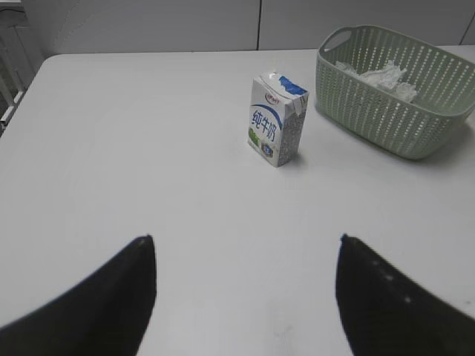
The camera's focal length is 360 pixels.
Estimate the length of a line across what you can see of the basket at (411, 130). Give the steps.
Physical span ≈ 16.9 cm
Edge pixels: (370, 140), (413, 39)
Apparent span = √((413 - 370)² + (140 - 39)²) = 110 px
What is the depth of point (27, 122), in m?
0.540
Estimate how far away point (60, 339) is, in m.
0.065
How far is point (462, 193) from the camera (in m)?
0.470
